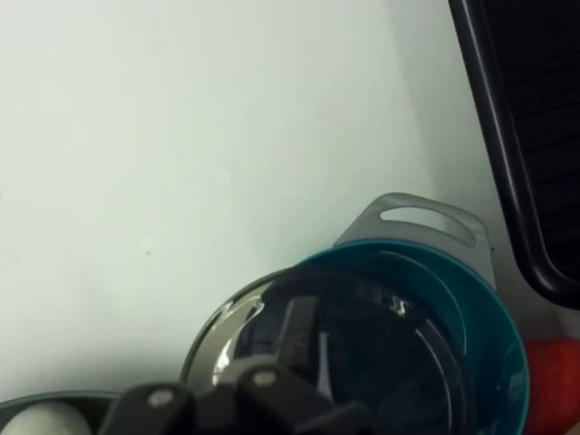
### I need to know: is the point at 334,31 over 10 cm from the camera?
a. Yes
b. No
a

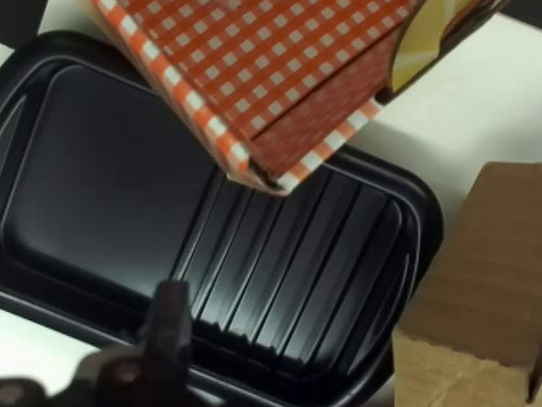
### I need to know: is the point at 80,125 over 50 cm from the camera?
a. Yes
b. No
b

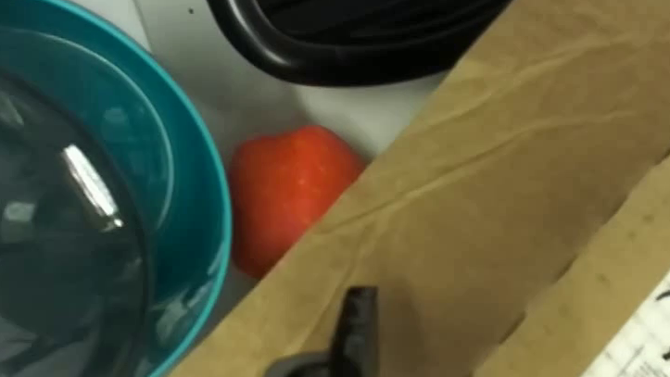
### I need to know: is the point at 367,250 over 30 cm from the camera?
a. Yes
b. No
b

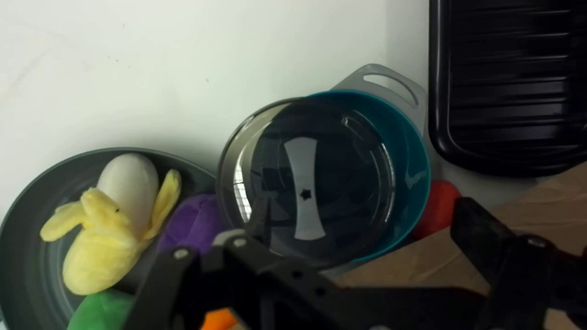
### I need to know: is the point at 166,62 over 51 cm from the camera?
a. No
b. Yes
a

